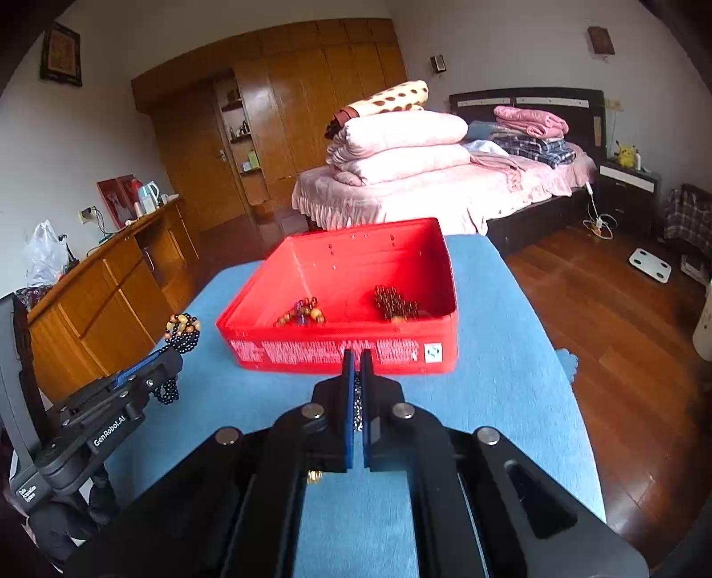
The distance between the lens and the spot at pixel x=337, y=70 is 268.6 centimeters.
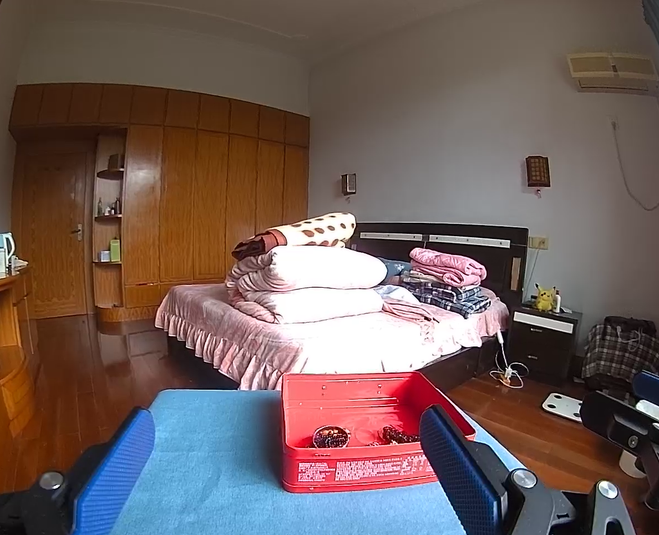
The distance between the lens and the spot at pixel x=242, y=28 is 322.1 centimeters.
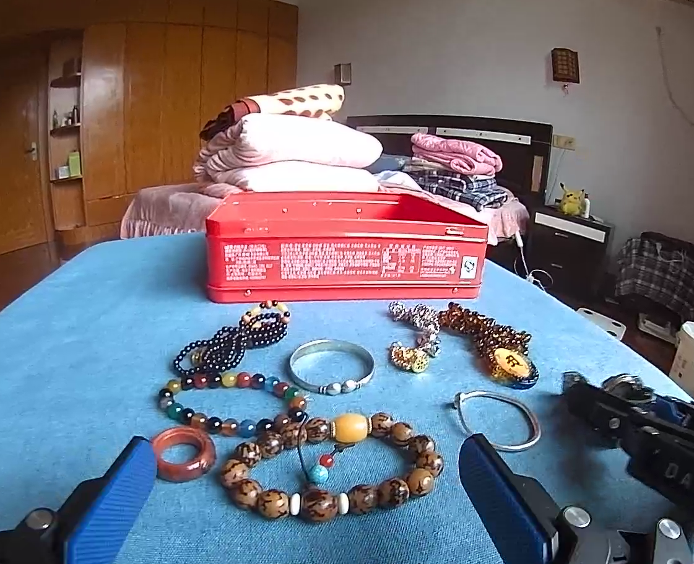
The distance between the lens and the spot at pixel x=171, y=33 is 277.1 centimeters.
